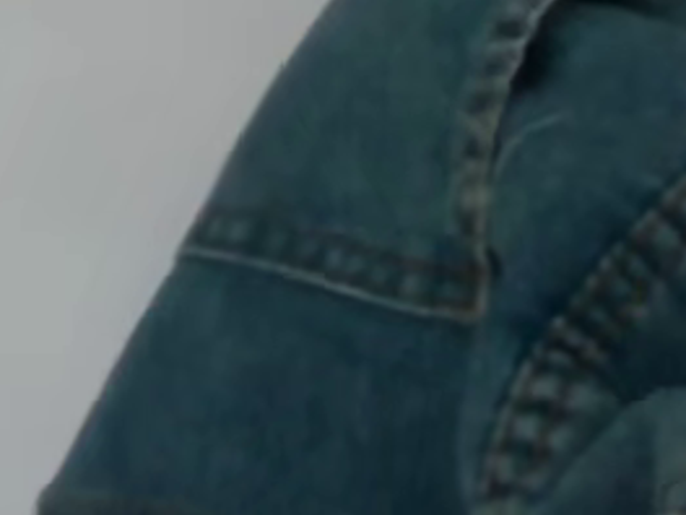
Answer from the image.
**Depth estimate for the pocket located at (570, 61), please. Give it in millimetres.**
Approx. 293 millimetres

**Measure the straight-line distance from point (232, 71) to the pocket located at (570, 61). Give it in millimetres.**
Approx. 103 millimetres

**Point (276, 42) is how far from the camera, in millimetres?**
Approx. 368 millimetres

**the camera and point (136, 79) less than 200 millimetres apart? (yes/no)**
No

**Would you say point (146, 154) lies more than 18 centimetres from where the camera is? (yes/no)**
Yes

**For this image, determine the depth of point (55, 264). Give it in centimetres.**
Approx. 36.7 centimetres

